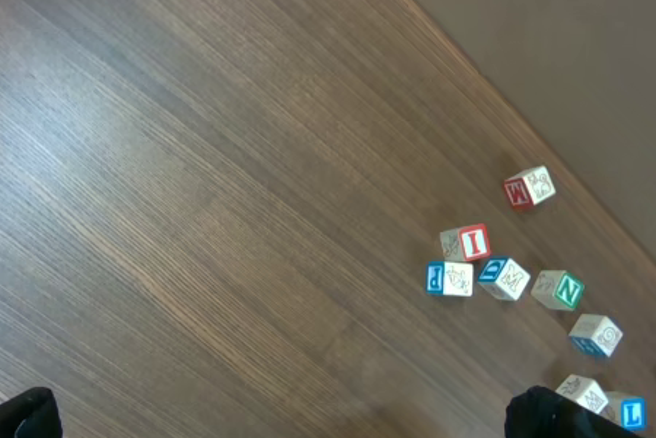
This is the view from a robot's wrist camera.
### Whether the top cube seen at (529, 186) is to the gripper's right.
Yes

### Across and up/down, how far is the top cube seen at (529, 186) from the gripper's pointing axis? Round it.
Right: 9 inches; down: 3 inches

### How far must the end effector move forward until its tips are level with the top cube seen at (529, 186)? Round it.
14 inches

